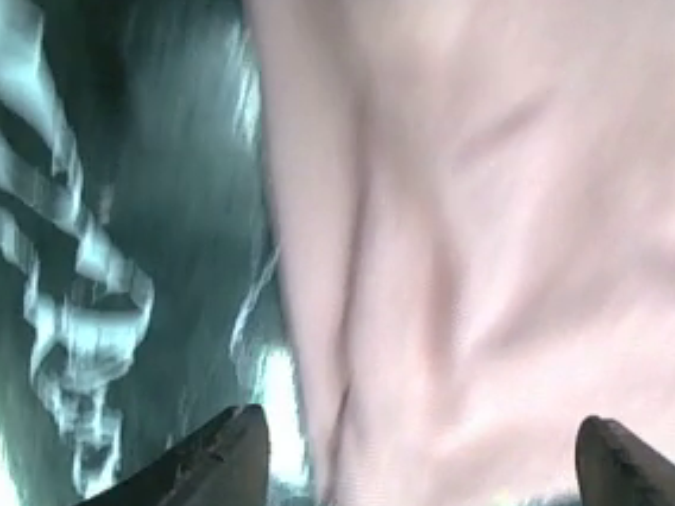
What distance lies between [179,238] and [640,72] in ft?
0.335

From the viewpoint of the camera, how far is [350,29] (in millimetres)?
166

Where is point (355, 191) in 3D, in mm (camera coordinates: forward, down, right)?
(190, -12, 4)

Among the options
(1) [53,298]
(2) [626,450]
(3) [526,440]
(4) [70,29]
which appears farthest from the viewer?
(3) [526,440]

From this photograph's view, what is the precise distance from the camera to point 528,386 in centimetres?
22.8

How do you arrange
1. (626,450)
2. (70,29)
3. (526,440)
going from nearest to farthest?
1. (626,450)
2. (70,29)
3. (526,440)

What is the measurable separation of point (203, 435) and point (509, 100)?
8.9cm

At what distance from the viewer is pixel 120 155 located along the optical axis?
0.192 m

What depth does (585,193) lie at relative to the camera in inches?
7.70

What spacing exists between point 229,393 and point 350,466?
0.120 ft

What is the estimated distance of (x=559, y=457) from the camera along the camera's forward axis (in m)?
0.249

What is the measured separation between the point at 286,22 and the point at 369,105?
2.1 centimetres

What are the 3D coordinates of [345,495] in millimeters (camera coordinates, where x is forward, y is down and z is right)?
(244, 65, 2)

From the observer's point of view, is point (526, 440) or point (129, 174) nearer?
point (129, 174)

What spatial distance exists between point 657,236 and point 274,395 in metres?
0.102

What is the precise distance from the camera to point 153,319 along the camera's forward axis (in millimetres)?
216

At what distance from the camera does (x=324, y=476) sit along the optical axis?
250 mm

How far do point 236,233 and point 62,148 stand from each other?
0.040 meters

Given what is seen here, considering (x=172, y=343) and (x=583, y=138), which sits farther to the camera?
(x=172, y=343)

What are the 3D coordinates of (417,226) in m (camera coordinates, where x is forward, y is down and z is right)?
(0.193, -0.005, 0.017)

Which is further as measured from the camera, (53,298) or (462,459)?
(462,459)

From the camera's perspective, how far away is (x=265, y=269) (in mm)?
216

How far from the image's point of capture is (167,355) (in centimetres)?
22.2
